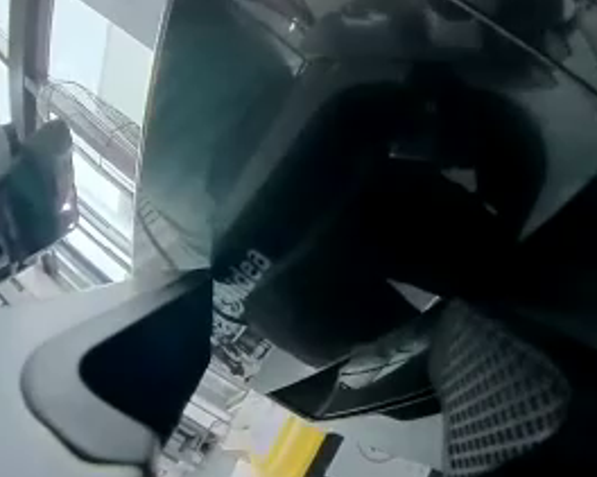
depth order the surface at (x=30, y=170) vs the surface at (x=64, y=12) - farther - the surface at (x=64, y=12)
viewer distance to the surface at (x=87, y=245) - 2.9 metres
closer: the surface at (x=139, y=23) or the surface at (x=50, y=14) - the surface at (x=139, y=23)
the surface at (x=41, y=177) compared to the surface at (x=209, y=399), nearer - the surface at (x=41, y=177)
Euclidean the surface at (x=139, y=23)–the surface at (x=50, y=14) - 1.0 metres
